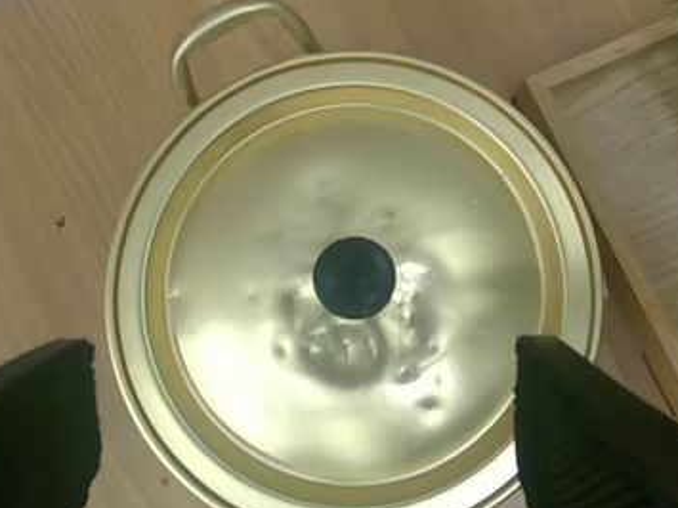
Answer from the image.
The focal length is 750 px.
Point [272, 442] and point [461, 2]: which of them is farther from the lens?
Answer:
Point [461, 2] is deeper.
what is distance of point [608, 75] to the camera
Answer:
335 millimeters.
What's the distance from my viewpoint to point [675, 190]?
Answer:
Its depth is about 328 millimeters.
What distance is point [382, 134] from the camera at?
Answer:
269 millimeters, roughly.
